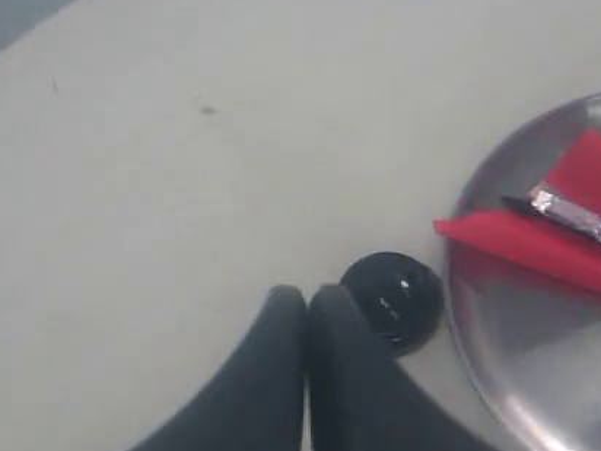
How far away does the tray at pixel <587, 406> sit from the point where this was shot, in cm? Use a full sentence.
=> The tray at pixel <587, 406> has a depth from the camera of 41cm.
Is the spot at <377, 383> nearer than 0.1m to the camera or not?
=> Yes
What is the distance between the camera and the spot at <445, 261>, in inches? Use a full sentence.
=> Relative to the camera, the spot at <445, 261> sits at a depth of 18in.
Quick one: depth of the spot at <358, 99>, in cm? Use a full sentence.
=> The camera sees the spot at <358, 99> at a depth of 54cm.
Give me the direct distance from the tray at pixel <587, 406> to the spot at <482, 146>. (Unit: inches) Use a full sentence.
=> The segment joining the tray at pixel <587, 406> and the spot at <482, 146> has a length of 7in.
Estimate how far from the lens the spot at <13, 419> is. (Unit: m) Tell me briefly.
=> The spot at <13, 419> appears at a camera distance of 0.49m.
